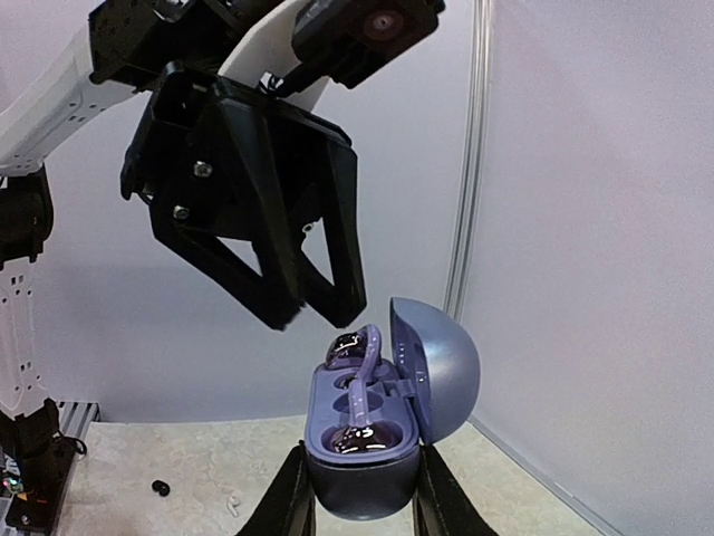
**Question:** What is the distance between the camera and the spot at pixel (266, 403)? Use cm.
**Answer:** 69.9

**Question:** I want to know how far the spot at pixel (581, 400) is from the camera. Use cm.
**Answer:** 49.8

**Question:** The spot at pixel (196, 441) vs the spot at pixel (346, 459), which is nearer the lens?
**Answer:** spot at pixel (346, 459)

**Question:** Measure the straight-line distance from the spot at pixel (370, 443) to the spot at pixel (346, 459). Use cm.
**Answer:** 0.7

